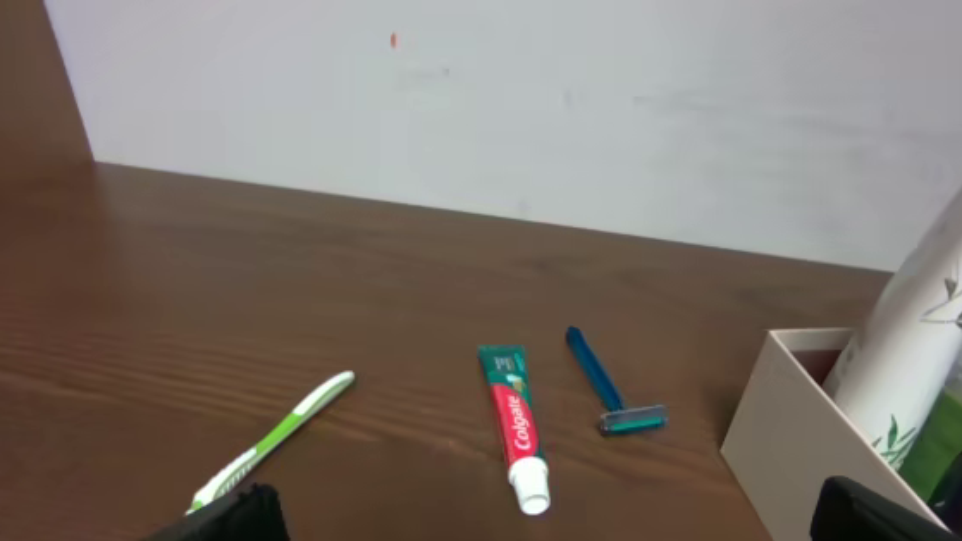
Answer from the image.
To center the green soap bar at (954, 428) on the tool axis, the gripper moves 19.2 cm to the right and 8.7 cm down.
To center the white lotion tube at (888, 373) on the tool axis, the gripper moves 15.4 cm to the right and 5.8 cm down.
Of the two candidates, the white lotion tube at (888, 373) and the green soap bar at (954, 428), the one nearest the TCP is the white lotion tube.
